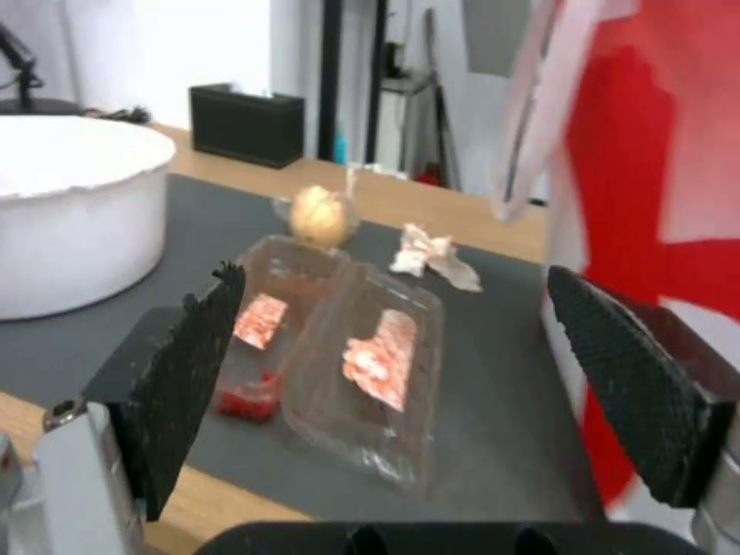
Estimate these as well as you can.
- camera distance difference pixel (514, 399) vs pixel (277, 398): 51 mm.
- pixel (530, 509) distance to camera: 242 mm.
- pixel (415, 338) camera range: 364 mm.
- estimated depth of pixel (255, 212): 559 mm.
